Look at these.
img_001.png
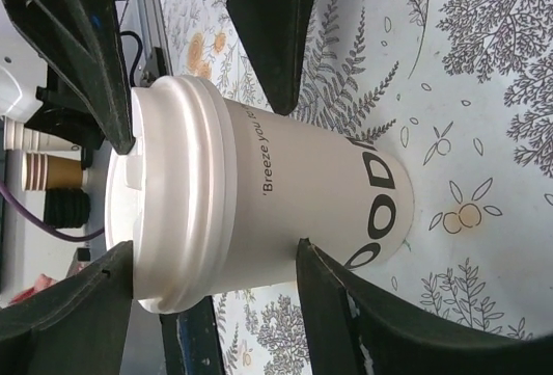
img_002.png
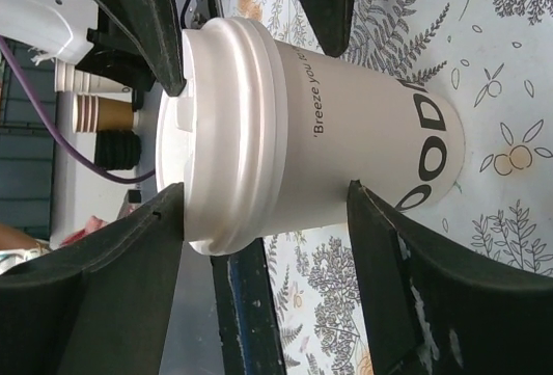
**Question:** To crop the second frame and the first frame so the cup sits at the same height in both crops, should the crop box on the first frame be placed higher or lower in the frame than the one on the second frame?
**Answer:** lower

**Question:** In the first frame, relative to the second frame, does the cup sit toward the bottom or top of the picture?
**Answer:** bottom

